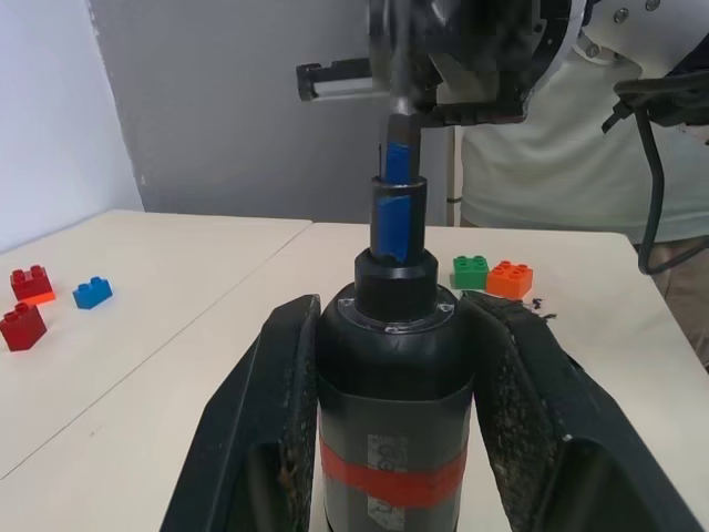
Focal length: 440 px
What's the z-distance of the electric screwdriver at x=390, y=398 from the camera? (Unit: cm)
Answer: 8.1 centimeters
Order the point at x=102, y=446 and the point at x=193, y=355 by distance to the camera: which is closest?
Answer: the point at x=102, y=446
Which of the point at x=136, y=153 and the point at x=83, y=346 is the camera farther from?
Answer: the point at x=136, y=153
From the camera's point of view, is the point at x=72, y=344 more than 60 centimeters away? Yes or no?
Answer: no
